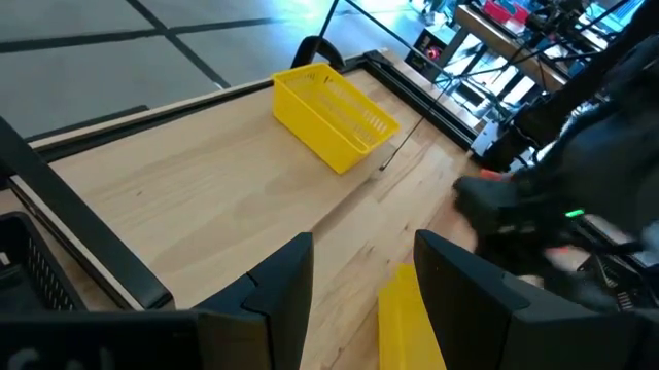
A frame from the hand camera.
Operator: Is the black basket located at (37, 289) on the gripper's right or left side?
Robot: left
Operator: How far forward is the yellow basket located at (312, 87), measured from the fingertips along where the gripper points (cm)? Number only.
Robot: 44.3
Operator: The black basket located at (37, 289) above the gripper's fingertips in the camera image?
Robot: no
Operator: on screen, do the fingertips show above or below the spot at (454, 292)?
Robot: above
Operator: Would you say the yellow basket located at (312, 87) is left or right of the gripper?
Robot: left
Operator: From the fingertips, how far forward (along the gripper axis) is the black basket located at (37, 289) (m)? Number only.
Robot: 0.115
